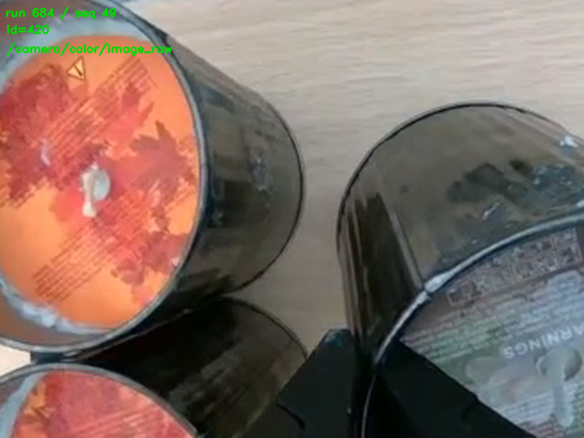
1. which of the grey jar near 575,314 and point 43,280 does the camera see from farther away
point 43,280
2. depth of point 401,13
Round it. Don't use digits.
nineteen centimetres
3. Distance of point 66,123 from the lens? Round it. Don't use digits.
fourteen centimetres
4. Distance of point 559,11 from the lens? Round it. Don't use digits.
eighteen centimetres
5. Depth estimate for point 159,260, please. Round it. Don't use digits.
thirteen centimetres
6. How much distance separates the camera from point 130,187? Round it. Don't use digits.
fourteen centimetres
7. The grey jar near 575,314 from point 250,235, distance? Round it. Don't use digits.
eight centimetres
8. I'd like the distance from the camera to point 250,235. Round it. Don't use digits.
sixteen centimetres
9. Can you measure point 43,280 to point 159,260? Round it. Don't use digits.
three centimetres
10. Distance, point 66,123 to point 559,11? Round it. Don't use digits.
fifteen centimetres
